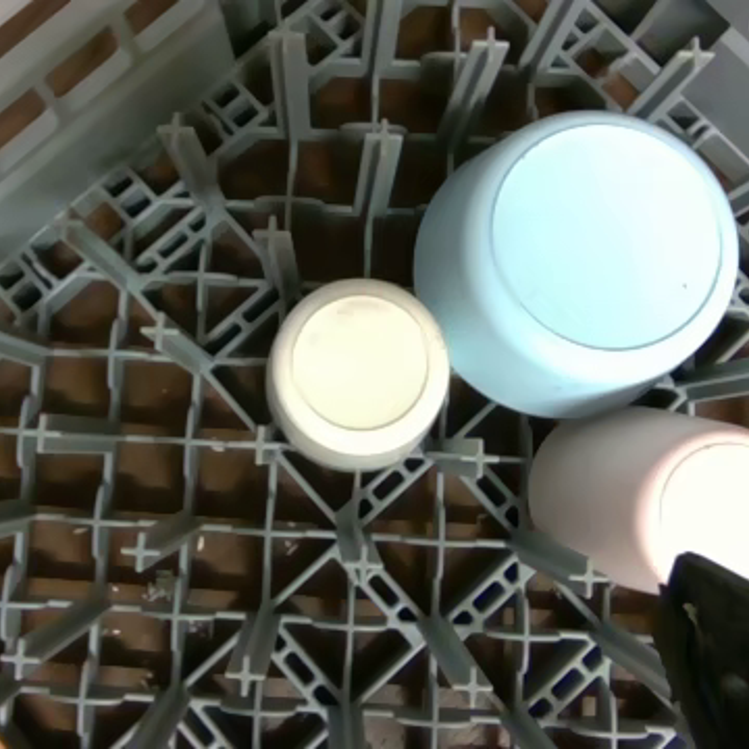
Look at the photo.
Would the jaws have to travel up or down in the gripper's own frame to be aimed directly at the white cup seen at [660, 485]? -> down
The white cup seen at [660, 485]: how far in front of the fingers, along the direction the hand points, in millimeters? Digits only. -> 113
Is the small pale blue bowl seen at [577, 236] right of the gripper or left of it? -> right
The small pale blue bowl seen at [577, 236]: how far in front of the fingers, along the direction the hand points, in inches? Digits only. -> 6.2
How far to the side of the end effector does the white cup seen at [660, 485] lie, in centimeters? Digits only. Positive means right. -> 11.2
